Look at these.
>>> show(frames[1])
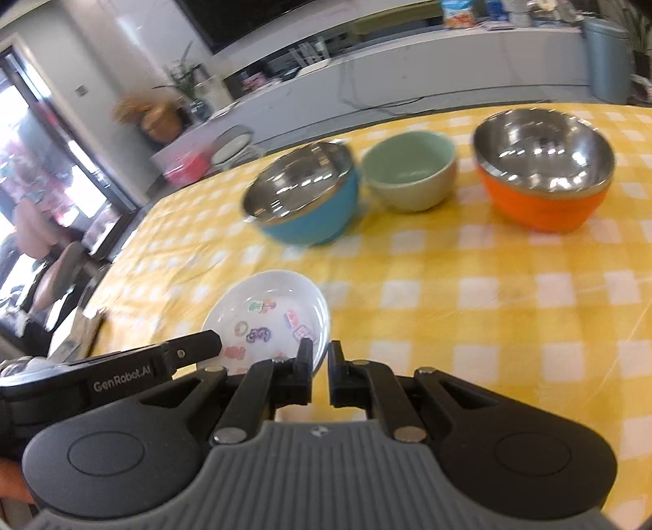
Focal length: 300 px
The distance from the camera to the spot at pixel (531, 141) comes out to 202 millimeters.
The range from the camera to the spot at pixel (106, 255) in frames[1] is 2164 millimeters.
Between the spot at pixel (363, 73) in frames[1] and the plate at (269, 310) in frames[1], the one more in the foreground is the plate at (269, 310) in frames[1].
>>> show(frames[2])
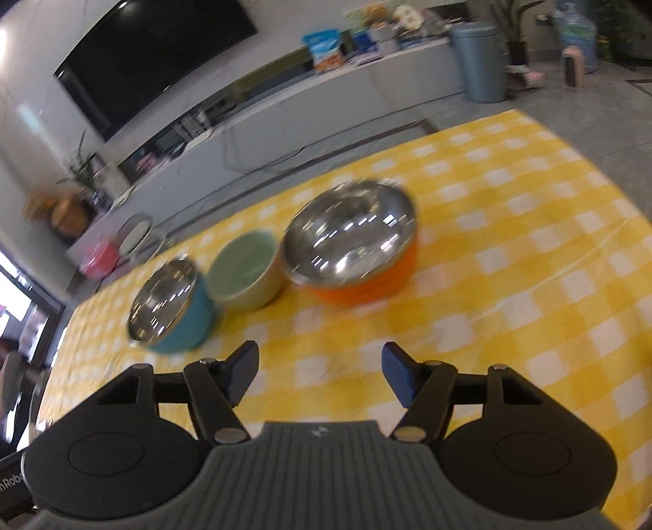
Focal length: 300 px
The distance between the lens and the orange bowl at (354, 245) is 288 millimeters.
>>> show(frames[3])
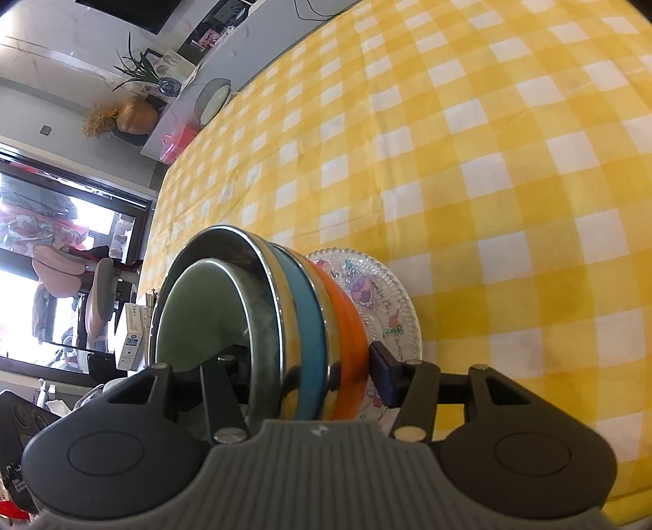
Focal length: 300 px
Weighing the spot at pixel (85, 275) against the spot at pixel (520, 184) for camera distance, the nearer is the spot at pixel (520, 184).
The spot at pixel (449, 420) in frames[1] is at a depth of 60 millimeters.
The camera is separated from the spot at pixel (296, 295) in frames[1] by 184 millimeters.
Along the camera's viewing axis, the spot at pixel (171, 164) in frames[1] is 2192 millimeters out.
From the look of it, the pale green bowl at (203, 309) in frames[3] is 156 millimeters from the camera.
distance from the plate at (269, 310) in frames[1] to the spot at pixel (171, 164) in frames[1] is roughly 2517 millimeters
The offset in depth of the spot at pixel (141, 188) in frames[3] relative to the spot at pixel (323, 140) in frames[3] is 2016 millimeters.
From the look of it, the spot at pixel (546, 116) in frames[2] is 921 millimeters from the camera.
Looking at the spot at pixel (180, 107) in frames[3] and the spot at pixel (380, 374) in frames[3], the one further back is the spot at pixel (180, 107) in frames[3].
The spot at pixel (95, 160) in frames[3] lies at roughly 1927 millimeters from the camera.
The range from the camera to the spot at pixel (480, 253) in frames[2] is 263 millimeters.
